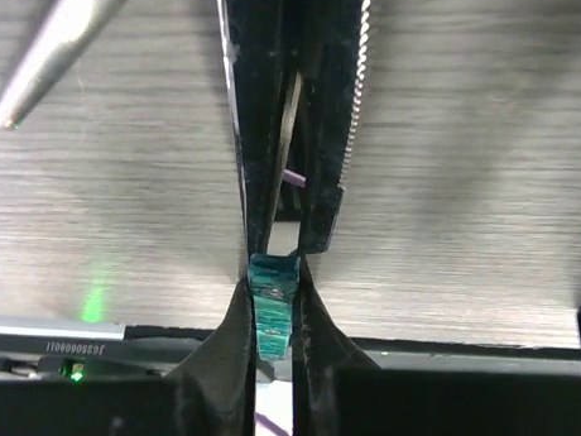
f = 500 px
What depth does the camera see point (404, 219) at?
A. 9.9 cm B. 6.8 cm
A. 9.9 cm
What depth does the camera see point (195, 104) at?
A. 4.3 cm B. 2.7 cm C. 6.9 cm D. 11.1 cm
C. 6.9 cm
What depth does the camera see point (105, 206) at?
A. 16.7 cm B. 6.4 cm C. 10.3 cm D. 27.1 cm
C. 10.3 cm
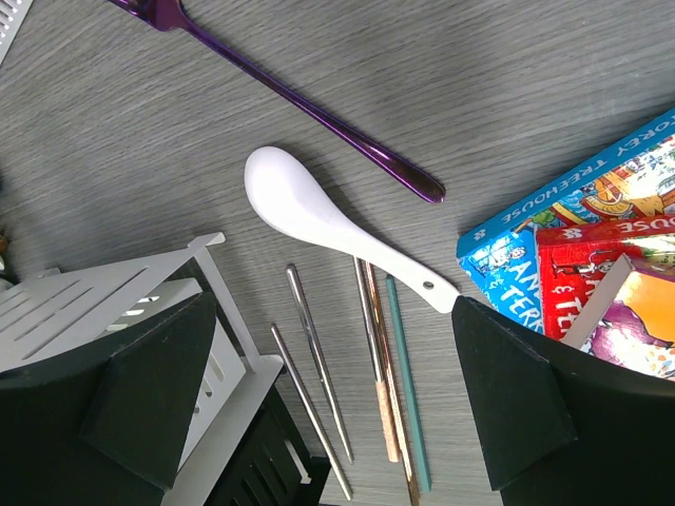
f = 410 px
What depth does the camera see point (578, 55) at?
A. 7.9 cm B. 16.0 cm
B. 16.0 cm
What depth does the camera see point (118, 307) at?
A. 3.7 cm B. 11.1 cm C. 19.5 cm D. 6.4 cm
C. 19.5 cm
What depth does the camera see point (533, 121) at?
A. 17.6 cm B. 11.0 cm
A. 17.6 cm
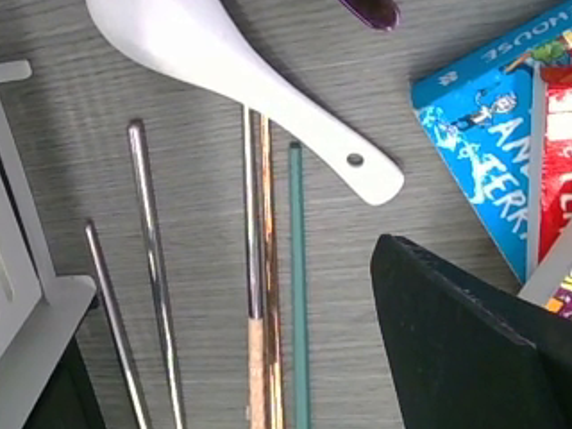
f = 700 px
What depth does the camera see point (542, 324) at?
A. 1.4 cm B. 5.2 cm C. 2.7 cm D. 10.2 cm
D. 10.2 cm
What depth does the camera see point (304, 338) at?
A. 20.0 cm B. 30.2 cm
B. 30.2 cm
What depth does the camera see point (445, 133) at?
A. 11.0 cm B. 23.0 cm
B. 23.0 cm
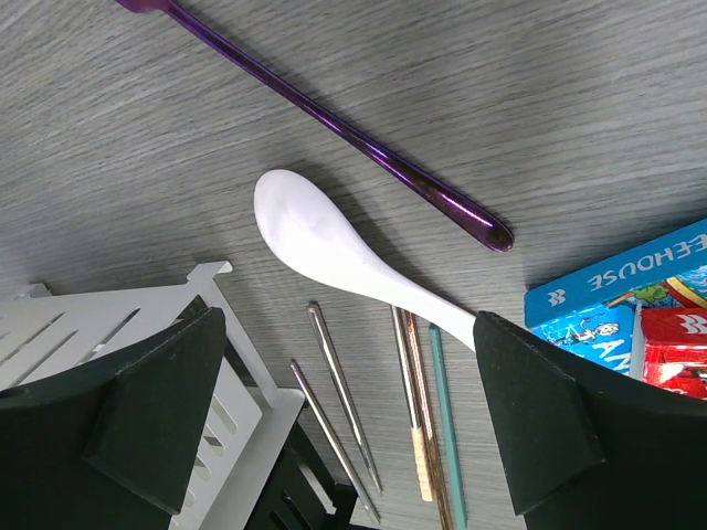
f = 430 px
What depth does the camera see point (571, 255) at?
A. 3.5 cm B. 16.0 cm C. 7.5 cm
B. 16.0 cm
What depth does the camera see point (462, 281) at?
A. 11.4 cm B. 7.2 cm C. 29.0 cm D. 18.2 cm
D. 18.2 cm
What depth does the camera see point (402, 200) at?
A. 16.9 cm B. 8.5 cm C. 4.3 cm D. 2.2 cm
A. 16.9 cm
